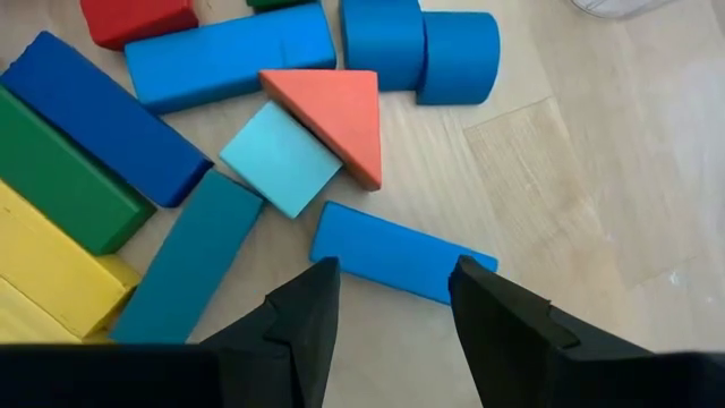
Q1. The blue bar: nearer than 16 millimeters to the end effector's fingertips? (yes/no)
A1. no

